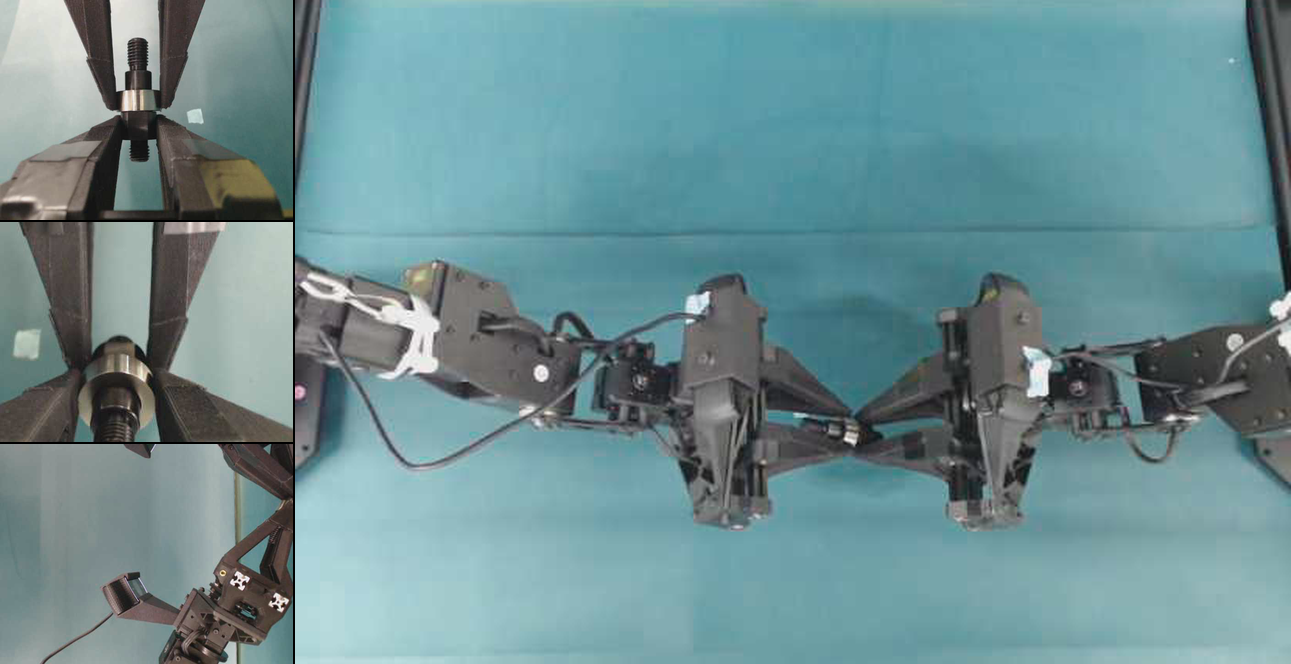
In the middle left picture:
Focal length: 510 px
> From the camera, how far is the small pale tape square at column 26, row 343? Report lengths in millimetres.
About 203 millimetres from the camera.
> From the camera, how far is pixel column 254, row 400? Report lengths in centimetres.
Somewhere near 21.3 centimetres.
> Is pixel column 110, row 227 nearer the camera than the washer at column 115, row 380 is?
no
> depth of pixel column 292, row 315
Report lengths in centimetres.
Around 24.2 centimetres.
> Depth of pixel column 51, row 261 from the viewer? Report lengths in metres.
Around 0.128 metres.
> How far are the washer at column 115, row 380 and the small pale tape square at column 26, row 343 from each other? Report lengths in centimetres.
About 6.6 centimetres apart.
